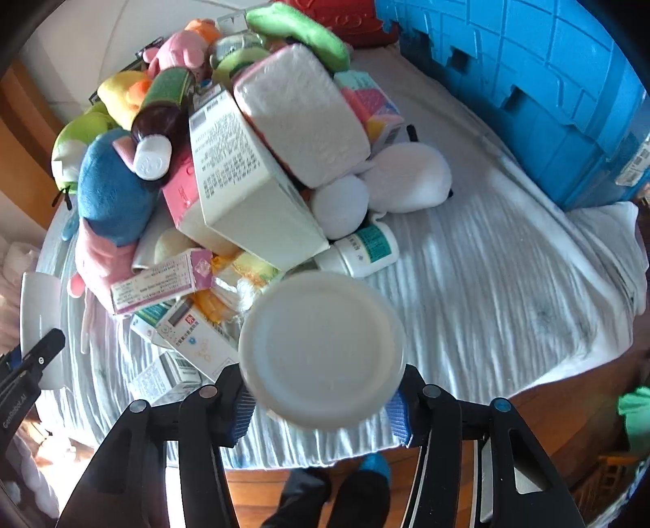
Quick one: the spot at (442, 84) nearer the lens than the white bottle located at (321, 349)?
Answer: No
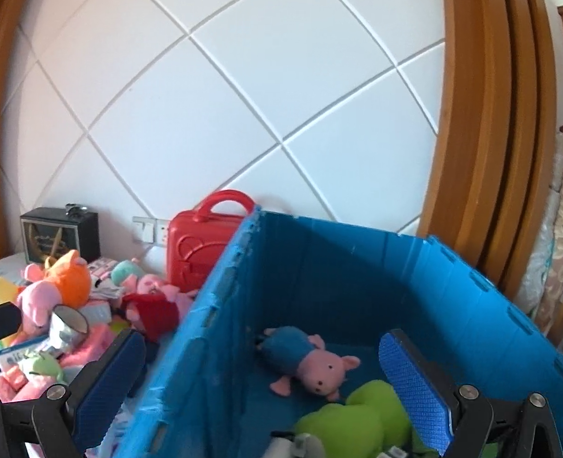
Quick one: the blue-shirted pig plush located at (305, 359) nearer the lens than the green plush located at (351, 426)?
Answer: No
